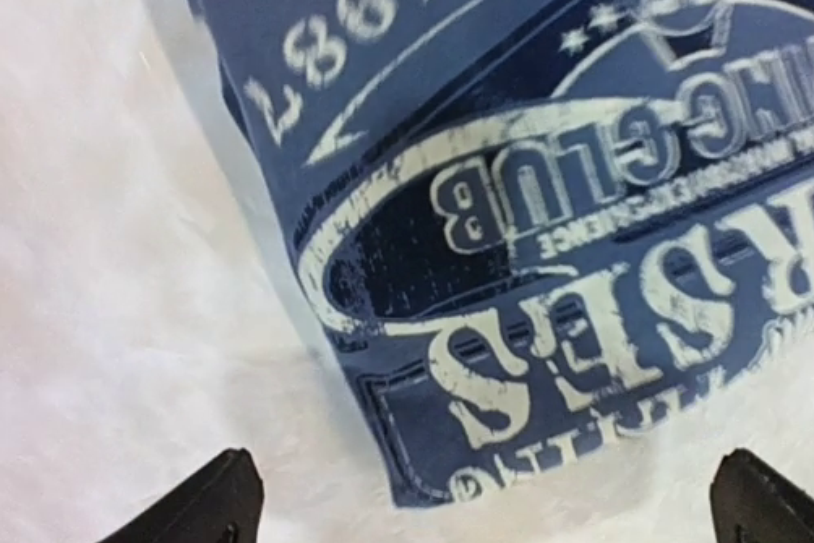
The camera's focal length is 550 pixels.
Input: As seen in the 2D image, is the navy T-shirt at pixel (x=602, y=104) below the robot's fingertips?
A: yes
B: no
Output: B
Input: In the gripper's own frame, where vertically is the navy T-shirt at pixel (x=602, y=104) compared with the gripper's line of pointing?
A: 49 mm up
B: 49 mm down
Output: A
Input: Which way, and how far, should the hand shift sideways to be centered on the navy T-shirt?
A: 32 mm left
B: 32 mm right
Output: B
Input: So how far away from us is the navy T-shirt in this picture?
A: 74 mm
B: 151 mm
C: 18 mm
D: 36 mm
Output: B
